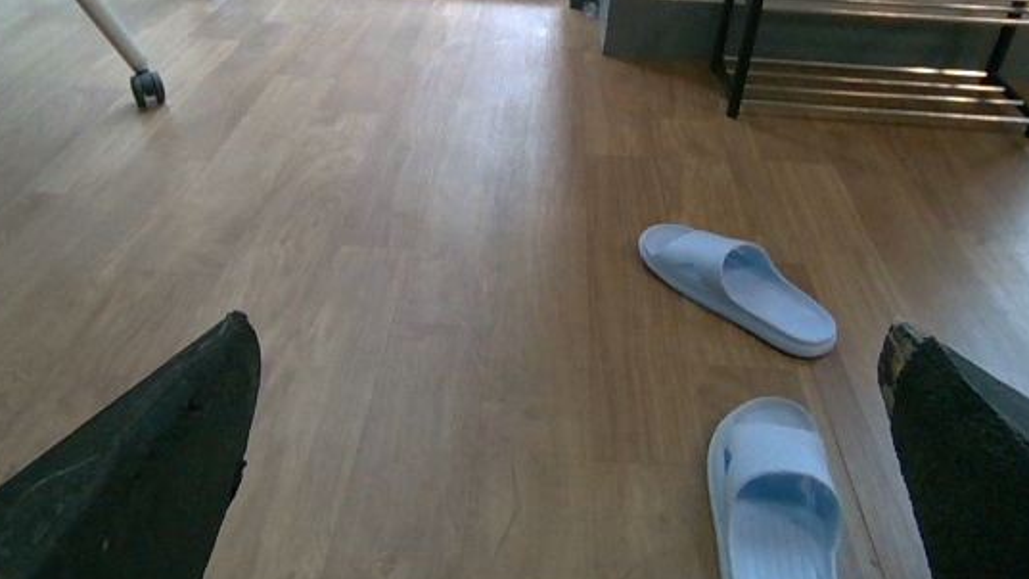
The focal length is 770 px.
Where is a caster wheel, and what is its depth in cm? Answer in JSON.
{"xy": [146, 83], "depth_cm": 119.4}
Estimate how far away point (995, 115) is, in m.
1.219
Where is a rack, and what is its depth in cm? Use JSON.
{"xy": [947, 92], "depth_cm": 128.0}
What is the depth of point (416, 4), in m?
1.637
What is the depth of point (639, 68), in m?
1.366
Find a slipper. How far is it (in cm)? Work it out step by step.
Pixel: (721, 273)
Opposite edges: (647, 228), (837, 337)
Apparent size = sqrt((837 - 647)^2 + (337 - 228)^2) = 219 px
Physical size: about 23.0 cm
Depth = focal length * physical size / apparent size = 770 * 23.0 / 219 = 80.9 cm
